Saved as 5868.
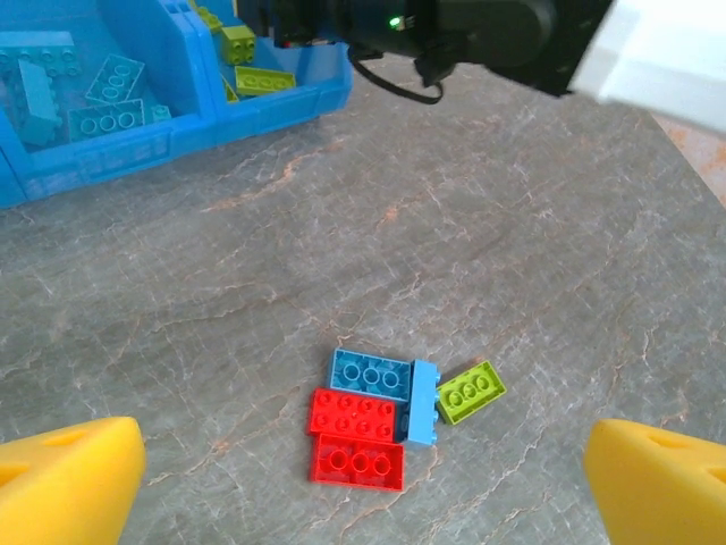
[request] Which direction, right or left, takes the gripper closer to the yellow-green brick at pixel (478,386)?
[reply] Right.
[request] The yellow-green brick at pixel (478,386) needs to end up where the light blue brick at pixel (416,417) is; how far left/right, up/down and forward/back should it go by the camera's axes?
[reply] Left 5.9 cm, down 1.0 cm, back 5.0 cm.
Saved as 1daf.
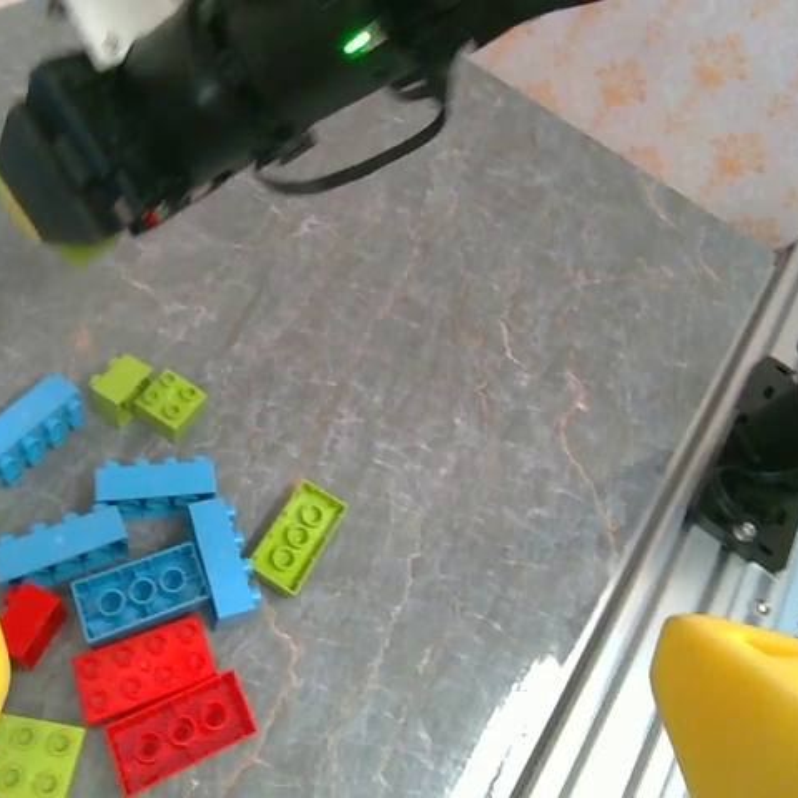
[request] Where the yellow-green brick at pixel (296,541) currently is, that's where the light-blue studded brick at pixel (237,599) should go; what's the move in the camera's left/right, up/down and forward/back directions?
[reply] Right 2.9 cm, up 1.9 cm, forward 4.8 cm.
